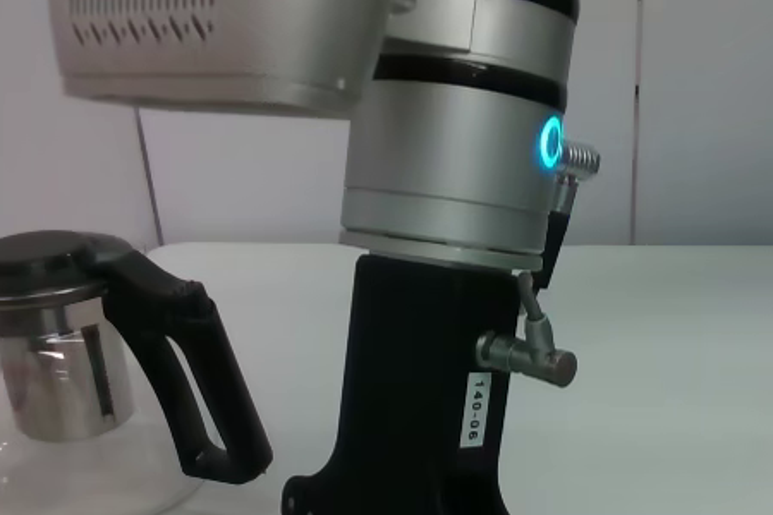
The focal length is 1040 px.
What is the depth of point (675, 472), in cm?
50.0
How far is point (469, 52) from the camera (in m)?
0.237
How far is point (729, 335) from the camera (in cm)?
64.6
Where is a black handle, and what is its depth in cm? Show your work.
Pixel: (152, 308)
Opposite edges: (131, 252), (246, 481)
Span in pixels = sqrt((246 - 131)^2 + (481 - 252)^2) = 256 px
Actual span ≈ 10.8 cm
Depth = focal length * actual span / span in pixels = 1040 * 10.8 / 256 = 43.9 cm
